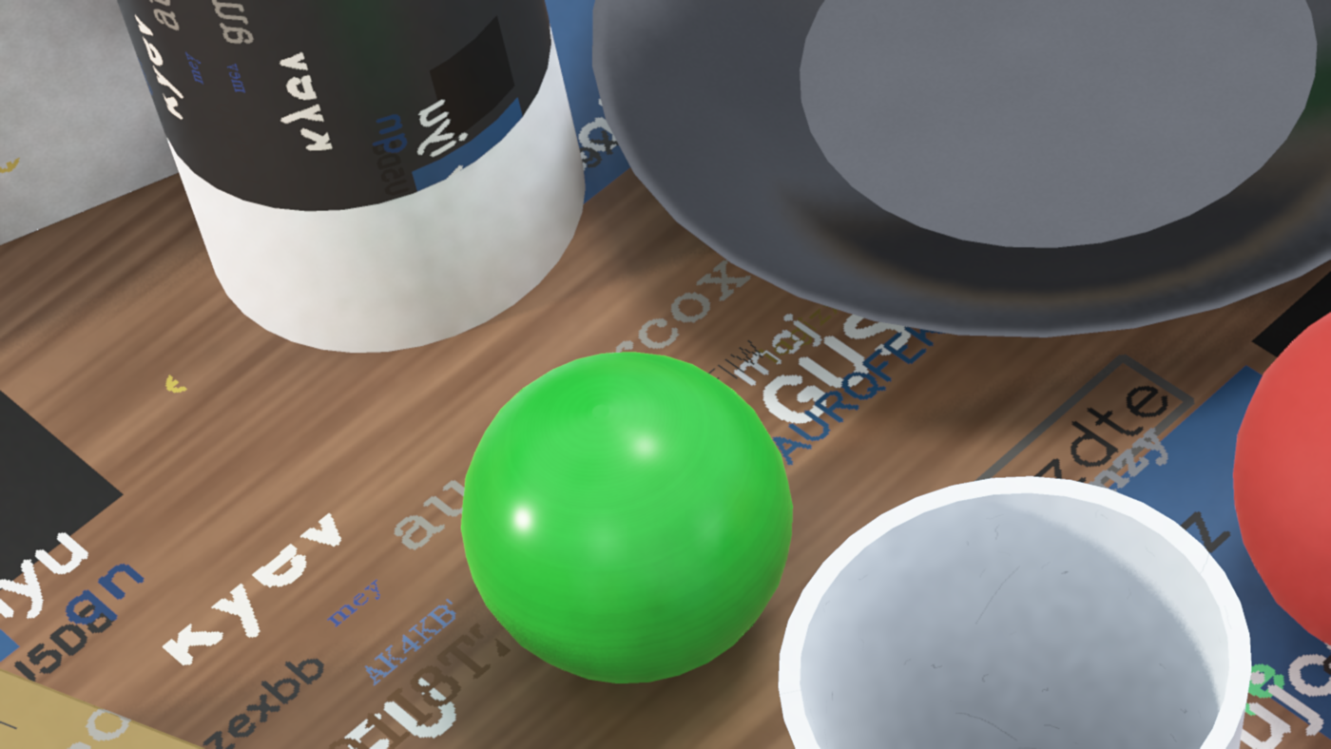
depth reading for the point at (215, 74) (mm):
633
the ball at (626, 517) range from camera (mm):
584
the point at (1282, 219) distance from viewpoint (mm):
656
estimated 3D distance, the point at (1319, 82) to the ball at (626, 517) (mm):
186
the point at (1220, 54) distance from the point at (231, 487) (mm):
209
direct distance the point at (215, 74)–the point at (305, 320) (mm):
66
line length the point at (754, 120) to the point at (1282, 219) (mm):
107
